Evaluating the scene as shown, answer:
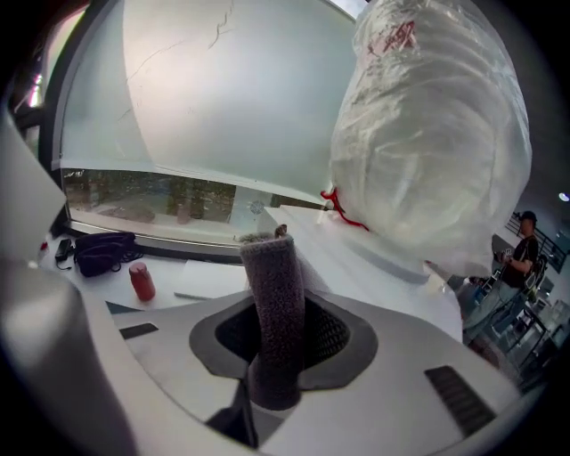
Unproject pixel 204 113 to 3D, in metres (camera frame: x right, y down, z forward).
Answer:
(-0.324, -0.438, 0.388)

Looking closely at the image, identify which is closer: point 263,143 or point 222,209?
point 263,143

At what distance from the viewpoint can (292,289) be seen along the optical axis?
2.78 inches

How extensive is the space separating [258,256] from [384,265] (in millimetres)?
123

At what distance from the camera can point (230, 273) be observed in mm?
592

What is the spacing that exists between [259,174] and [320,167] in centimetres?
32.5

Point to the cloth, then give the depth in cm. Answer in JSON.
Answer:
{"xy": [273, 303], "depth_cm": 6.9}

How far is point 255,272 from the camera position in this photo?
69mm

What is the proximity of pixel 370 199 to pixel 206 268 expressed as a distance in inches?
26.66

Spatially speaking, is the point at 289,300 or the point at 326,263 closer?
the point at 289,300

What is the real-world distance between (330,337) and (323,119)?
78.7 cm

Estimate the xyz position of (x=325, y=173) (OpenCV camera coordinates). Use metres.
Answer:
(0.214, -0.288, 0.706)

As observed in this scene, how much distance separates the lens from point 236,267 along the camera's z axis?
0.64 m

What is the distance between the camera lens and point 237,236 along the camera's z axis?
2.571 ft

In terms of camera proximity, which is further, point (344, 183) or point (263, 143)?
point (263, 143)

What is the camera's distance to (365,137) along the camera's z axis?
10.7 cm

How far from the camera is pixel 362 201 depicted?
0.14m

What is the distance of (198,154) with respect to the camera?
0.46 m
